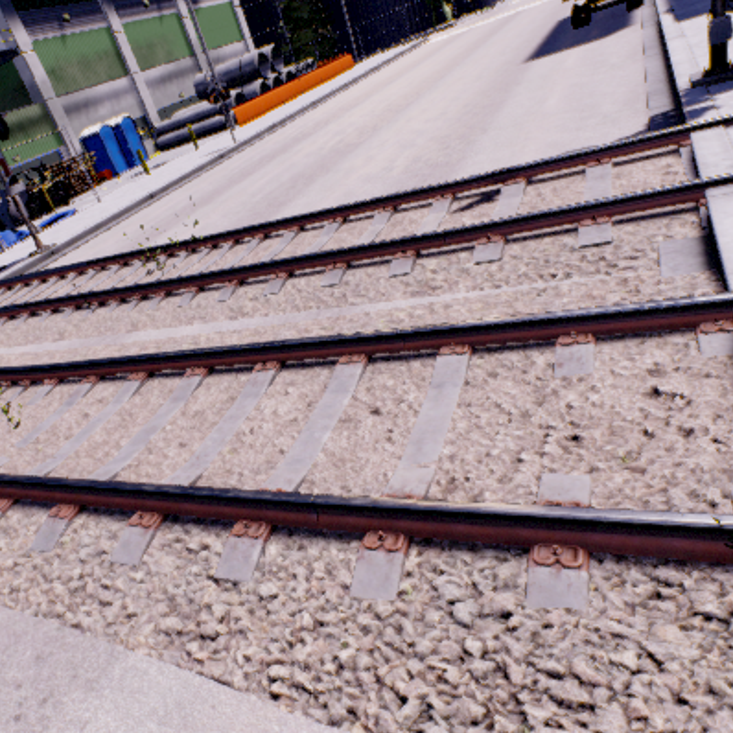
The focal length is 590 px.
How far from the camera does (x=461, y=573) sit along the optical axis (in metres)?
3.15

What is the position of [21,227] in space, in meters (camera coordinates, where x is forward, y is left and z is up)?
(26.30, 16.68, 6.73)

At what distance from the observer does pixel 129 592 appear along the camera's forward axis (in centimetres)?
370

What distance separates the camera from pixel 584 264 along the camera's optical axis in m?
6.13

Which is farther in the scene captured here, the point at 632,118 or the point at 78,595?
the point at 632,118

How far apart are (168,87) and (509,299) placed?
42.8m

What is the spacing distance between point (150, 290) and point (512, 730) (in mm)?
8354

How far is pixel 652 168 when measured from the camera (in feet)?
25.3

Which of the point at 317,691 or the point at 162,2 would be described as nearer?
the point at 317,691

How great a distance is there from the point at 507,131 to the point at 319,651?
11.5 m

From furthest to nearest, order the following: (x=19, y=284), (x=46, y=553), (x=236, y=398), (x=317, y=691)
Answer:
(x=19, y=284) → (x=236, y=398) → (x=46, y=553) → (x=317, y=691)

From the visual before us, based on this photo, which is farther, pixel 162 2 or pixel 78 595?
pixel 162 2

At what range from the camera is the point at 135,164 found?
114ft

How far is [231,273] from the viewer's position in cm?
851

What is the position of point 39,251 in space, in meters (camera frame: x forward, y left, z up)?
(16.03, 9.59, 3.38)

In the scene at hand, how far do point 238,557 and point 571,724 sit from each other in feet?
6.52

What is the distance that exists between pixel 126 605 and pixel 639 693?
287 centimetres

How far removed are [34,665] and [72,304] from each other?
793cm

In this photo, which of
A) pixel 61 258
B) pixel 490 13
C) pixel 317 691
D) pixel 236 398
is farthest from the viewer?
pixel 490 13

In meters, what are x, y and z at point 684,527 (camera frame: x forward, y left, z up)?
(2.86, -1.38, -0.72)

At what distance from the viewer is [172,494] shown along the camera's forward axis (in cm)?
405

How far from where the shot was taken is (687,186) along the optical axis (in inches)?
246

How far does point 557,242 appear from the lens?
21.6 ft
